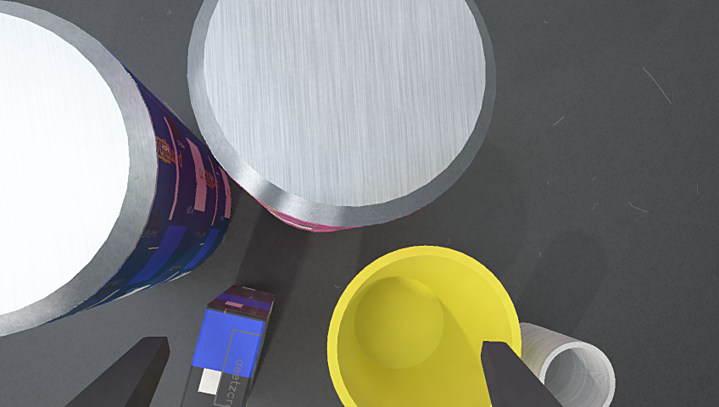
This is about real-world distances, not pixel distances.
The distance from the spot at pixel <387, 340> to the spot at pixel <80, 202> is 6.0 inches.
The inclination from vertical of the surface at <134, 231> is 45 degrees.
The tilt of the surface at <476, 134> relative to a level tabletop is 44 degrees.
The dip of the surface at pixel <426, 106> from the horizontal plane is 0 degrees.
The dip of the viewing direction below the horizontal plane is 82 degrees.
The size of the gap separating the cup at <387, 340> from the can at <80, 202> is 2.0 inches.
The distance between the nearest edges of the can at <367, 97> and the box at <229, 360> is 1.2 inches.
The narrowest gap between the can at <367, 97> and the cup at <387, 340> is 0.5 inches.
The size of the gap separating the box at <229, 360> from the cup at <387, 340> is 0.8 inches.
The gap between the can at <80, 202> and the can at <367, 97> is 0.3 inches.
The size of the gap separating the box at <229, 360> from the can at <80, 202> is 0.6 inches.
